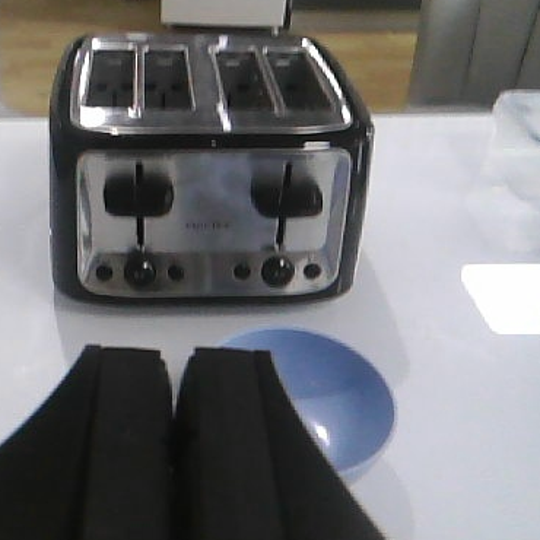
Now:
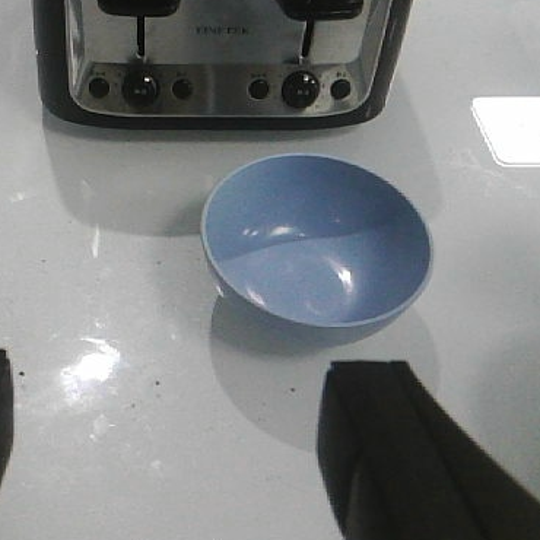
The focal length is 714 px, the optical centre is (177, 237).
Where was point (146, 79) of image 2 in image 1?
[145, 265]
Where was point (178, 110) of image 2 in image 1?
[173, 289]
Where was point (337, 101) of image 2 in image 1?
[310, 281]
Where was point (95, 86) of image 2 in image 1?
[101, 272]
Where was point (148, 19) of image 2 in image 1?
[145, 218]
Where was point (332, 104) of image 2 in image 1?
[305, 284]
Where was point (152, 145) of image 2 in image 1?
[150, 321]
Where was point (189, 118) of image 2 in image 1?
[182, 298]
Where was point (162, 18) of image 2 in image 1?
[158, 217]
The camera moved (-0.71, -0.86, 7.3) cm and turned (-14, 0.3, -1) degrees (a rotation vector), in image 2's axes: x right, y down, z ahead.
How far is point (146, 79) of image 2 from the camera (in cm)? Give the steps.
In image 1: (145, 265)
Lens distortion: small
Corrected for the turn = (145, 265) rotated by (14, -0.3, 1) degrees = (142, 88)
Parallax in y = 88 − 79 = 9 px, too small to triangulate
Depth by eye ≈ 50.7 cm
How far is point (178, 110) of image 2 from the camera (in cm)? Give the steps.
In image 1: (173, 289)
Lens distortion: small
Corrected for the turn = (173, 289) rotated by (14, -0.3, 1) degrees = (170, 113)
Parallax in x = 170 − 178 = -8 px, too small to triangulate
Depth by eye ≈ 52.1 cm
